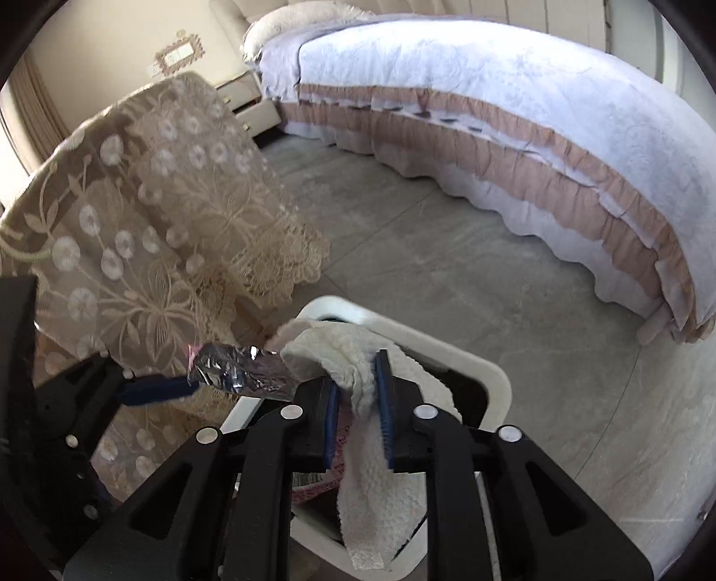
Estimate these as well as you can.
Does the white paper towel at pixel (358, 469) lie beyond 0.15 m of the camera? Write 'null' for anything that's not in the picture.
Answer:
Nope
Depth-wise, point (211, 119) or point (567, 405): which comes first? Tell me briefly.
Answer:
Looks like point (211, 119).
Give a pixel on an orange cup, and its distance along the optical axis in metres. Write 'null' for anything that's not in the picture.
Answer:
null
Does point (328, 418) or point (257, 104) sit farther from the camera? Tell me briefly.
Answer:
Point (257, 104) lies farther out.
